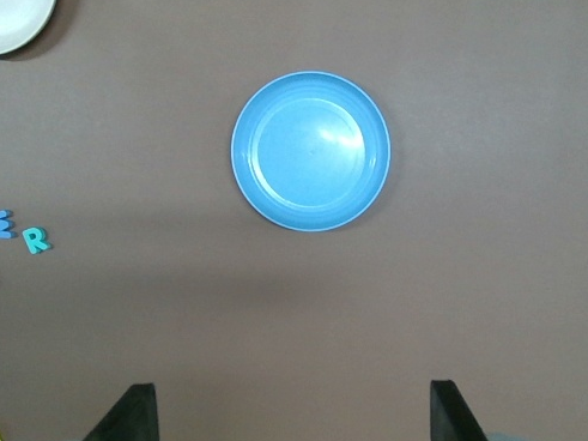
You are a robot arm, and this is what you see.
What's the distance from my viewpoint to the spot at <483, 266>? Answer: ~59.1cm
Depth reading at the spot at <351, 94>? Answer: ~57.0cm
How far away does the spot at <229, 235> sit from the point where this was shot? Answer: ~62.6cm
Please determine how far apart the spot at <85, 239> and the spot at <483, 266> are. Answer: ~53.6cm
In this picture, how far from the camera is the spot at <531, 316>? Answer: ~59.2cm
